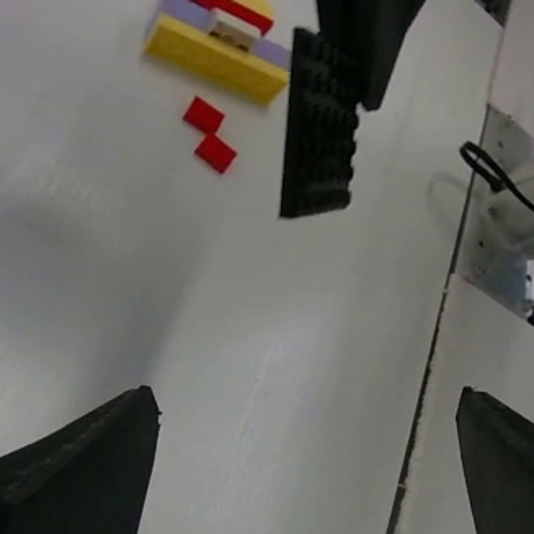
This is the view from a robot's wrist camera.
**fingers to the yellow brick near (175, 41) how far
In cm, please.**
35.5 cm.

